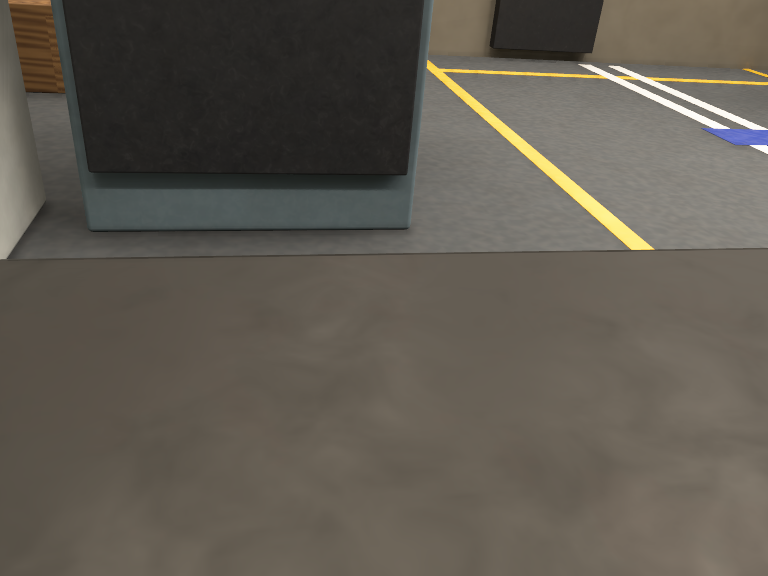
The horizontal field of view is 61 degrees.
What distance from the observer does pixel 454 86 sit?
493.0cm

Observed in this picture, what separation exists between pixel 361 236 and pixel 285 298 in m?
2.098

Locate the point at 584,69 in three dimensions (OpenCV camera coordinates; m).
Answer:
(1.849, -2.015, 6.007)

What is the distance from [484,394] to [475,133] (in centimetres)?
369.0

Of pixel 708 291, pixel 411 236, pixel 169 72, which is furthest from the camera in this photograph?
pixel 411 236

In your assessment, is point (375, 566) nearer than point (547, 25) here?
Yes

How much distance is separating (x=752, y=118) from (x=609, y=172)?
213.1 centimetres

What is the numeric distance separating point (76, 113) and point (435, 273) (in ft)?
6.747

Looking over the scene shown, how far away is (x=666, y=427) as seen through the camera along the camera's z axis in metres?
0.331

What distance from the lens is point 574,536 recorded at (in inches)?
10.48

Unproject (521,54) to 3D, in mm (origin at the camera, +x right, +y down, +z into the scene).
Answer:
(1315, -2233, 6228)

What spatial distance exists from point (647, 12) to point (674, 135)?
273.7 centimetres

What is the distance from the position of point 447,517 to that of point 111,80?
212.5cm

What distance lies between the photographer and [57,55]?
12.576 ft

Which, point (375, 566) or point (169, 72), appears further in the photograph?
point (169, 72)

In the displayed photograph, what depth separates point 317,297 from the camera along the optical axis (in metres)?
0.417

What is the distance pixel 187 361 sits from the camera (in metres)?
0.348

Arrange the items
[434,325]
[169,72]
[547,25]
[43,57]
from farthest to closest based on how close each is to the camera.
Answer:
1. [547,25]
2. [43,57]
3. [169,72]
4. [434,325]

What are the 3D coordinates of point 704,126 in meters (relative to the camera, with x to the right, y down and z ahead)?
(2.188, -1.103, 4.446)

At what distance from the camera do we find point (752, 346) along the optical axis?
0.405 m

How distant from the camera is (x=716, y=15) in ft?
20.946

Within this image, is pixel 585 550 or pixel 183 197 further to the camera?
pixel 183 197

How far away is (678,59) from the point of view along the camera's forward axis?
21.458ft
